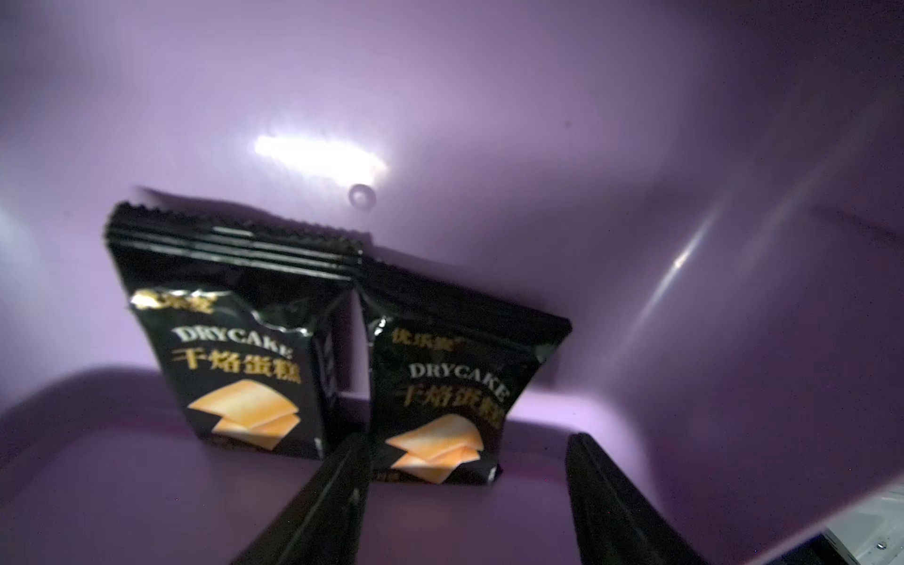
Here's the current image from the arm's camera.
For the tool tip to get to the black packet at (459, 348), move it 0.1 inches left, 1.3 inches up and 0.3 inches forward.
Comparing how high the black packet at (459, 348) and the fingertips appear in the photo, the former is higher.
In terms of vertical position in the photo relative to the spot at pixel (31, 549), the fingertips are further up.
